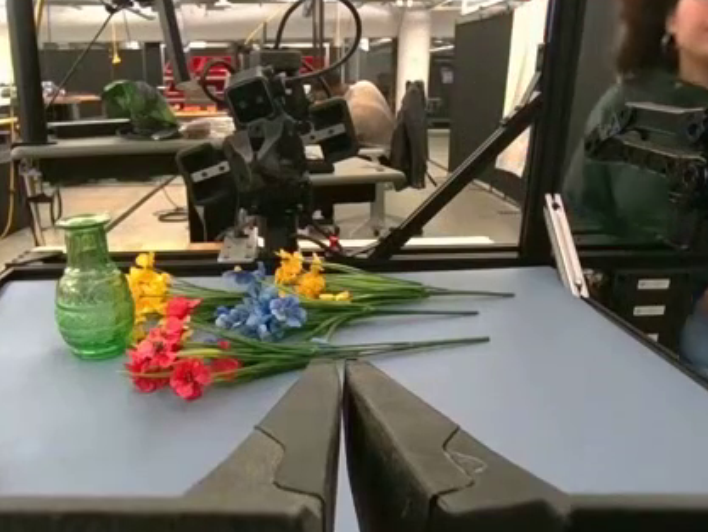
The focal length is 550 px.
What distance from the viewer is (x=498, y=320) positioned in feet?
2.035

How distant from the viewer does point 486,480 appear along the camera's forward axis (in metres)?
0.062

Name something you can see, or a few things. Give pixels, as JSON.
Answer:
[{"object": "person", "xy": [608, 186]}]

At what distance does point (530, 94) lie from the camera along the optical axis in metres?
0.782

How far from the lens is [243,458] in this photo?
0.210ft

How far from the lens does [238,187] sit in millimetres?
583

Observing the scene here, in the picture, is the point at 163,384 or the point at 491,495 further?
the point at 163,384

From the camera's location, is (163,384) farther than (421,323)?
No

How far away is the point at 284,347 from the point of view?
50.8 centimetres

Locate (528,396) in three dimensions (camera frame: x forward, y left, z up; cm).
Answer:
(47.0, -14.3, -10.9)

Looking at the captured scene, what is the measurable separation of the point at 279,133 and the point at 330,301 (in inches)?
7.46

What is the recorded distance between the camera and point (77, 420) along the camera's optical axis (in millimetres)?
408

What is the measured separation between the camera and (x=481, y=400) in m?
0.460

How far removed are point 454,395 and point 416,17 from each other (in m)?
3.892

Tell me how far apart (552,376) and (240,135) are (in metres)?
0.379

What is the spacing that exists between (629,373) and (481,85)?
3.579 m

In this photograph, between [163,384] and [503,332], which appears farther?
[503,332]

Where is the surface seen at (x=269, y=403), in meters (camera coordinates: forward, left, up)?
(0.443, 0.070, -0.113)
